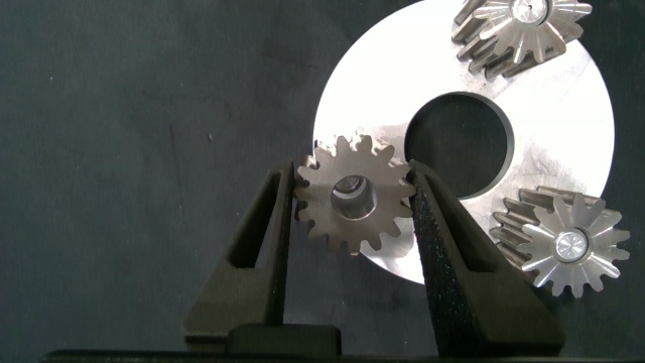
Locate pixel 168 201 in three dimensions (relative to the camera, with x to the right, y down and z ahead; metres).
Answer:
(-0.082, 0.011, 0.174)

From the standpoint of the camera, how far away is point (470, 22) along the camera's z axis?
129 millimetres

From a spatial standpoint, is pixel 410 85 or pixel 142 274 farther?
pixel 142 274

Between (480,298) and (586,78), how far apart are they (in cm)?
13.7

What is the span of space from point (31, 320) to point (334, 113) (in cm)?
20.9

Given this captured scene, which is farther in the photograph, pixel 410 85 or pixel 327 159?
pixel 410 85

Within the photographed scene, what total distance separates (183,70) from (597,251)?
0.664ft

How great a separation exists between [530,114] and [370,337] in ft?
0.448

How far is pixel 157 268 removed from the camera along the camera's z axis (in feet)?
0.585

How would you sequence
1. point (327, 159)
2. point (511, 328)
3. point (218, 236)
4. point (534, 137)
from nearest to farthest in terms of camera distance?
1. point (511, 328)
2. point (327, 159)
3. point (534, 137)
4. point (218, 236)

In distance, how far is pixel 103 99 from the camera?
0.564ft

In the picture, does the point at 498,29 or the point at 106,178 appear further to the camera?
the point at 106,178

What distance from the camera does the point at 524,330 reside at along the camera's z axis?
0.064m

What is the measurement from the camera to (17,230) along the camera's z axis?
0.600 ft

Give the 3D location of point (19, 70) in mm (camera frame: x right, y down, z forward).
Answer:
(-162, -60, 174)

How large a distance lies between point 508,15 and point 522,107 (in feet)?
0.152

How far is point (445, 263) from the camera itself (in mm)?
84

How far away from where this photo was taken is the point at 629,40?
0.494 ft

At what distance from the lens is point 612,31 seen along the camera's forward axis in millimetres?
151

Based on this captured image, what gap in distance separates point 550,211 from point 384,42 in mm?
101

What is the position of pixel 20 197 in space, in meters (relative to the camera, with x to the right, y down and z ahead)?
(-0.168, 0.009, 0.181)

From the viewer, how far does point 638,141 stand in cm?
15.4

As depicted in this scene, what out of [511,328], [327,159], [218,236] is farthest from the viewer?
[218,236]
